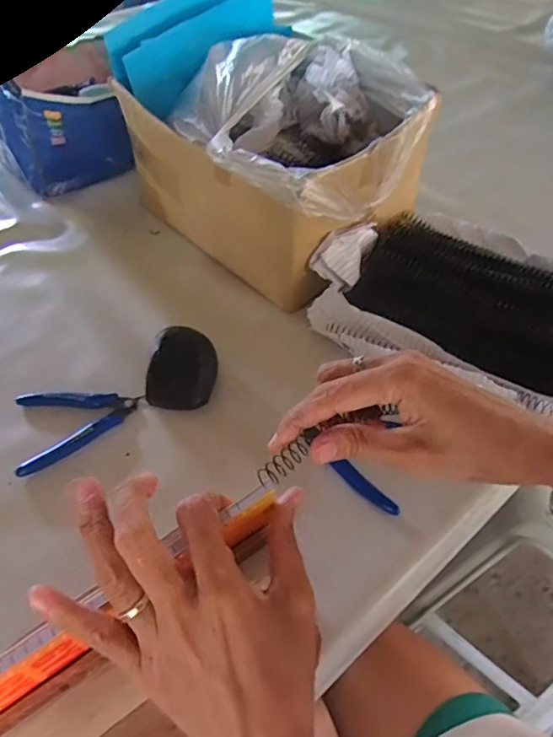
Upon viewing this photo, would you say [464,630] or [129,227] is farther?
[464,630]

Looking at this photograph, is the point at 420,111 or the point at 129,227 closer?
the point at 420,111

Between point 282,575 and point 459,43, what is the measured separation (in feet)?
3.310

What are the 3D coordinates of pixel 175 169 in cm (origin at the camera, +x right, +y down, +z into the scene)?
(-10.2, -20.0, 54.2)

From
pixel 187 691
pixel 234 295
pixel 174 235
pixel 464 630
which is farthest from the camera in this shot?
pixel 464 630

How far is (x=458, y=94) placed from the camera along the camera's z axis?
0.838m

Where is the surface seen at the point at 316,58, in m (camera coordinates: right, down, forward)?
(0.043, -0.336, 0.582)

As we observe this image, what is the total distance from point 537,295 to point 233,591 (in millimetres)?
414

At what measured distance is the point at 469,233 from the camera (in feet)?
2.051

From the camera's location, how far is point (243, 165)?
462 mm

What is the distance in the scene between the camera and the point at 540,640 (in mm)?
1084

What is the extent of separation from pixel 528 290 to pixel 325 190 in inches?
8.60

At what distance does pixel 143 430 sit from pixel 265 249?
0.207 meters

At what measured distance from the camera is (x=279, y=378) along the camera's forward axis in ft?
1.688

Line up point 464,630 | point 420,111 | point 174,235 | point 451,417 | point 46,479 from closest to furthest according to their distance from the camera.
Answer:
1. point 451,417
2. point 46,479
3. point 420,111
4. point 174,235
5. point 464,630

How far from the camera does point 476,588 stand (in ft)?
3.678

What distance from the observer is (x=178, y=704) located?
0.248m

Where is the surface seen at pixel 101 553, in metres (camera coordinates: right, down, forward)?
(-0.080, 0.085, 0.245)

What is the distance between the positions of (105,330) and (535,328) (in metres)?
0.423

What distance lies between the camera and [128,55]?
54.2cm

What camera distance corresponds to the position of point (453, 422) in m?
0.278

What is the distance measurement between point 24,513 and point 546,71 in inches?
39.52
